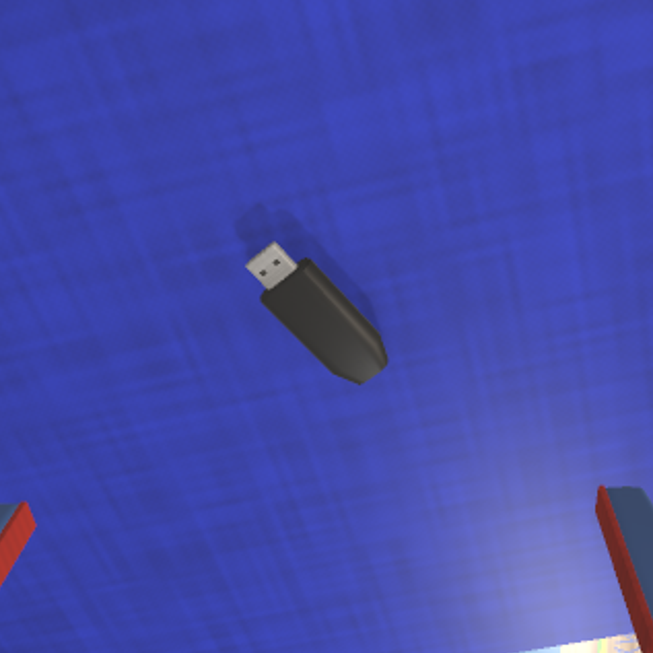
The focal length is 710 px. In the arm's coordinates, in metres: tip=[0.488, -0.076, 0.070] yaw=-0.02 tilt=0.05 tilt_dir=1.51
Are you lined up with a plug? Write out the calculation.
Plug: at (318, 316)
Where the gripper would land: (339, 340)
Offset right in the image ~ -0.004 m
Offset up in the image ~ 0.006 m
Image right, in the arm's axes = (cos(yaw), sin(yaw)) = (cos(-0.02), sin(-0.02)) = (1.000, -0.020)
Image up, in the arm's axes = (-sin(yaw), cos(yaw)) = (0.020, 1.000)
Move = offset right * image right + offset up * image up = -0.004 * (1.000, -0.020) + 0.006 * (0.020, 1.000) = (-0.004, 0.006) m
New position = tip + move = (0.488, -0.076) + (-0.004, 0.006) = (0.484, -0.070) m
Distance to move = sqrt((-0.004)**2 + 0.006**2) = 0.007 m
Lined up (within 0.02 m)? 0.007 < 0.02, so yes
